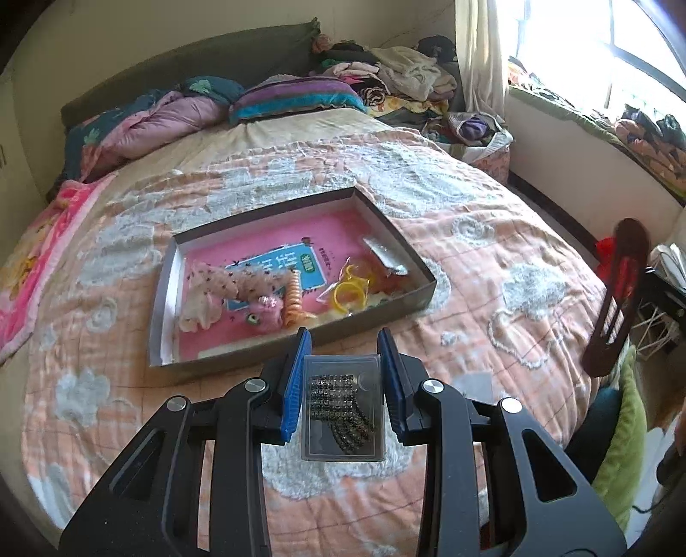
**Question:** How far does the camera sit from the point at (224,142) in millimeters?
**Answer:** Roughly 795 millimeters.

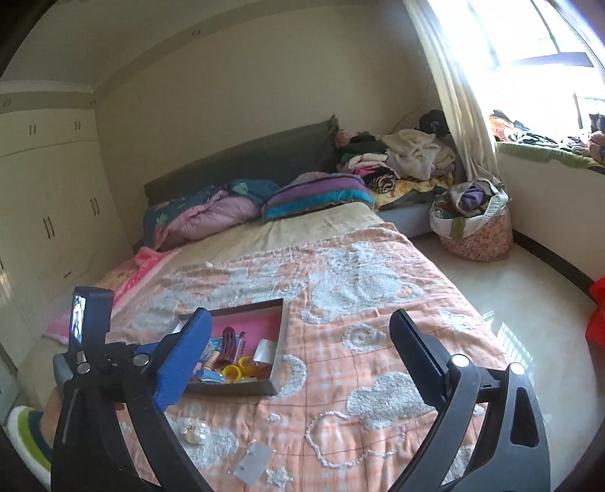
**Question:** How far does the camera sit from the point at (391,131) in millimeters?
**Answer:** Roughly 2001 millimeters.

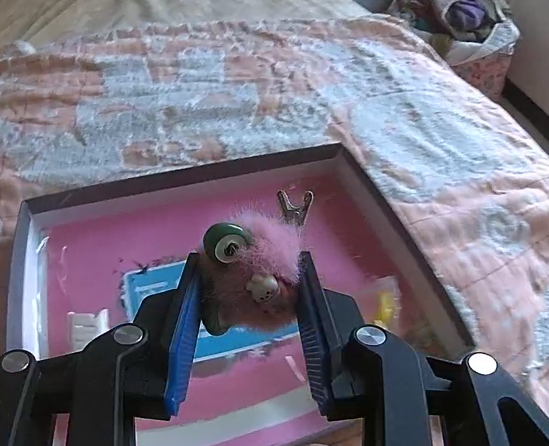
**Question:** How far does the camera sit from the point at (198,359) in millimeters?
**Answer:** Roughly 245 millimeters.

